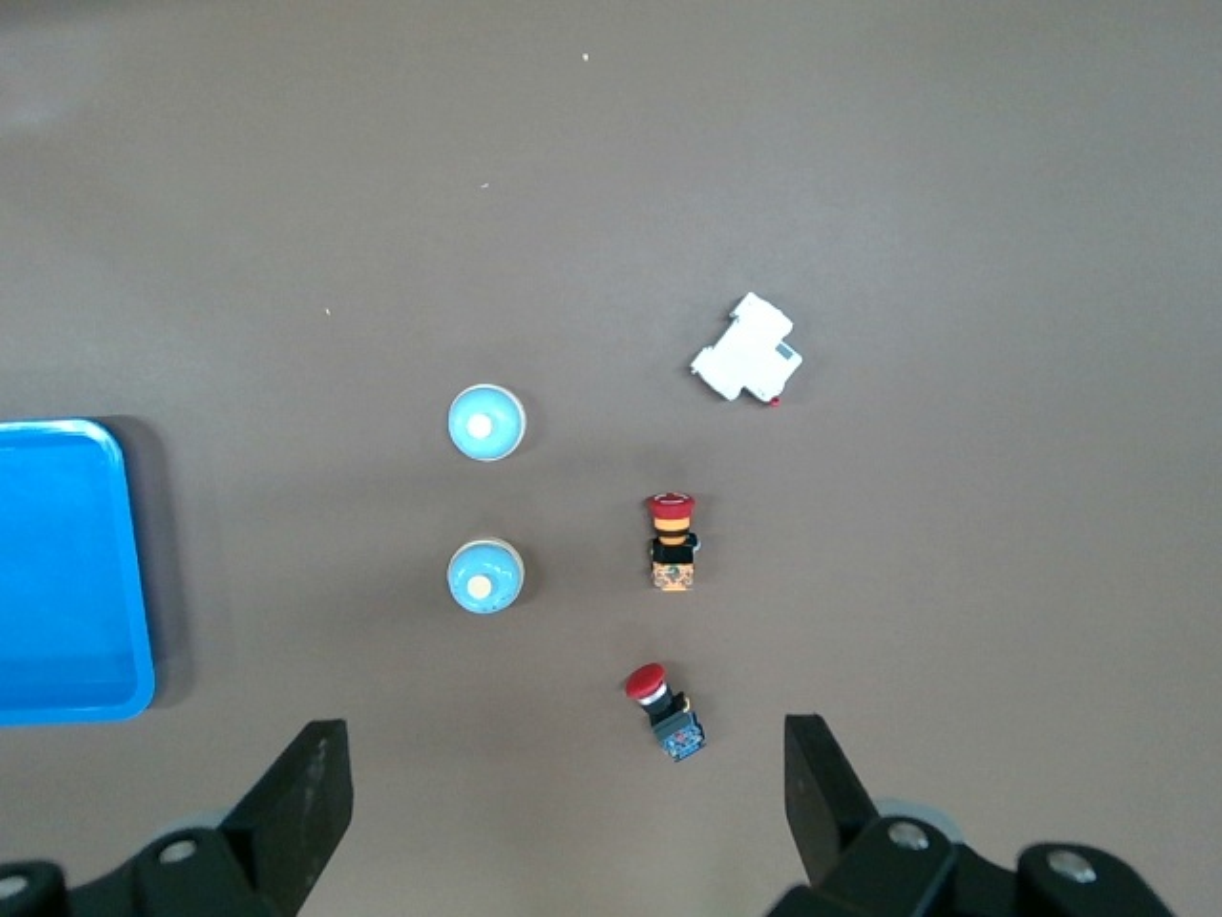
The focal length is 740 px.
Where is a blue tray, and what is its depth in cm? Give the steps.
Position in the image: (73, 625)
Edges: (77, 421), (77, 721)
Apparent size = 721 - 421 = 300 px
Physical size ≈ 26.4 cm
Depth = focal length · physical size / apparent size = 740 · 26.4 / 300 = 65.1 cm
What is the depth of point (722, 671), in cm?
64.7
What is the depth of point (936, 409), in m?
0.611
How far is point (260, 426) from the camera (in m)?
0.630
